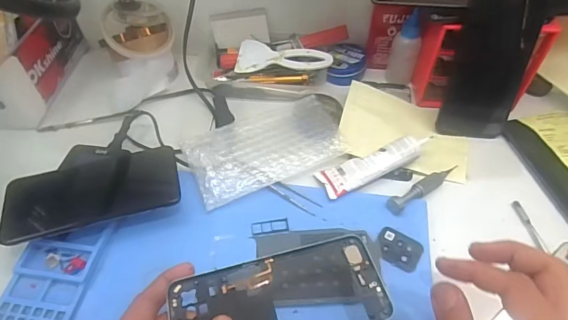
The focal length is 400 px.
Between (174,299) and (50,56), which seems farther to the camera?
(50,56)

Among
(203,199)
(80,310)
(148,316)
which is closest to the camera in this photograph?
(148,316)

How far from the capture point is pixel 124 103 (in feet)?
1.646

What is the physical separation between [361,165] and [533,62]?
0.236 meters

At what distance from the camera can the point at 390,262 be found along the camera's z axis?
1.233 ft

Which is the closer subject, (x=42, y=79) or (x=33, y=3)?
(x=33, y=3)

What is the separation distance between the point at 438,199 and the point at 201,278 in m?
0.261

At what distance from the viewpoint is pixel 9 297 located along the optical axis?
13.73 inches

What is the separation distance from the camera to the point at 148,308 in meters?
0.294

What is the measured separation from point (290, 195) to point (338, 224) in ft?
0.193

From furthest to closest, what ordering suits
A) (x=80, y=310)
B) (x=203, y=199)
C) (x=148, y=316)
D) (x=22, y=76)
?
(x=22, y=76) → (x=203, y=199) → (x=80, y=310) → (x=148, y=316)

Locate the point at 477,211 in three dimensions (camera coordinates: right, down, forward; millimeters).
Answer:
(205, 54, 423)

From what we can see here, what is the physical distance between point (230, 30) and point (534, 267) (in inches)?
17.93

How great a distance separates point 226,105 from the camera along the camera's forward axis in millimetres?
500

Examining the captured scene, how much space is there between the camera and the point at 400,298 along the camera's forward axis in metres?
0.355

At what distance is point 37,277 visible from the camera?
1.183ft

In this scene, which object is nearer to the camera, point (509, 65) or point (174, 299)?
point (174, 299)

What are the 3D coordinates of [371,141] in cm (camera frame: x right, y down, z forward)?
(10.2, -2.1, 46.8)

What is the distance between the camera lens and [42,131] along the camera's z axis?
0.494 m

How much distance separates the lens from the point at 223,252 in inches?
15.06

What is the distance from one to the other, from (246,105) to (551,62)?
38.8 centimetres

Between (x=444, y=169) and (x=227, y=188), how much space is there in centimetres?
24.3

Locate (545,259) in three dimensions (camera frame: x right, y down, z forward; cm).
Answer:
(17.1, 6.5, 26.2)
